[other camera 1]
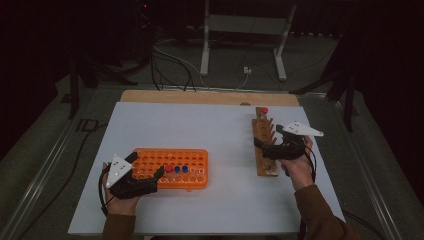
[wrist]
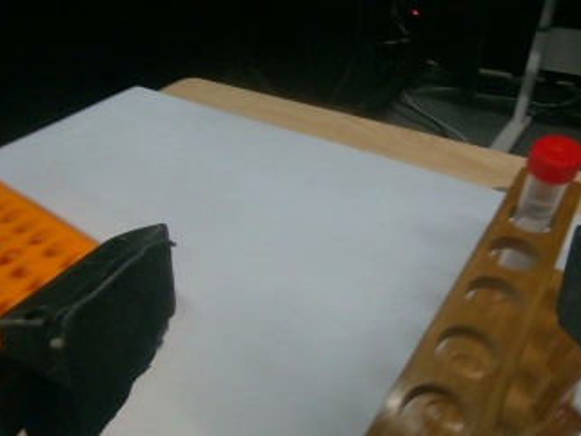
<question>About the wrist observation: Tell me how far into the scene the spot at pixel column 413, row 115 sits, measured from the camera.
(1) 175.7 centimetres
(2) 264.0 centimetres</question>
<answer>(1) 175.7 centimetres</answer>
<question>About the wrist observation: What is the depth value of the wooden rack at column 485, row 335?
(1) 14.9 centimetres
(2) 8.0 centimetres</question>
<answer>(1) 14.9 centimetres</answer>
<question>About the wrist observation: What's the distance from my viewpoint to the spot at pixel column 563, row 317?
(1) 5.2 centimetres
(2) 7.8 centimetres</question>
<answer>(2) 7.8 centimetres</answer>
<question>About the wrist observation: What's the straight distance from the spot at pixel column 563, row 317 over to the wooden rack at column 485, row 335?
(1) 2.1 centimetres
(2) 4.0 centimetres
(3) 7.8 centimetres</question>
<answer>(3) 7.8 centimetres</answer>
